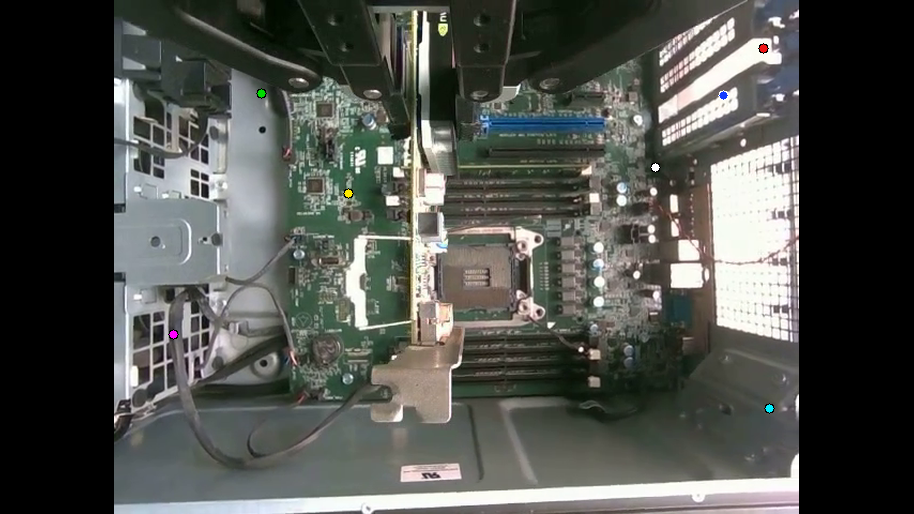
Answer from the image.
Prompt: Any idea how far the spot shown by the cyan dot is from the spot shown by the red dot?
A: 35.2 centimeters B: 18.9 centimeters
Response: B

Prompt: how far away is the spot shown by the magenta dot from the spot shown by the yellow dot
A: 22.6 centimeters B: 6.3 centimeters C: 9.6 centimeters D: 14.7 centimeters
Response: D

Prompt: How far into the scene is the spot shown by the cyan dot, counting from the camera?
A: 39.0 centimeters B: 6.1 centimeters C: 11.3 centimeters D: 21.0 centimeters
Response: D

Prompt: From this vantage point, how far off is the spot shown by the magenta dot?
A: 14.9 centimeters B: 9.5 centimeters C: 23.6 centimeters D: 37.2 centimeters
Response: C

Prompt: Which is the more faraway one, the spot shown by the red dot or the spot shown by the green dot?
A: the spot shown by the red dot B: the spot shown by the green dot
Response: B

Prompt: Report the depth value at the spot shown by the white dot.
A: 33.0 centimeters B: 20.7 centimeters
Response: A

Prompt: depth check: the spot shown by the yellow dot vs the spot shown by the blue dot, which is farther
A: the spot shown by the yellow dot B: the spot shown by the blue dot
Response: A

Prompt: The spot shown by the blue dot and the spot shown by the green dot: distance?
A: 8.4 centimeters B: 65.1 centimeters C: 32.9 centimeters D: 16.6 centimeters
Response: C

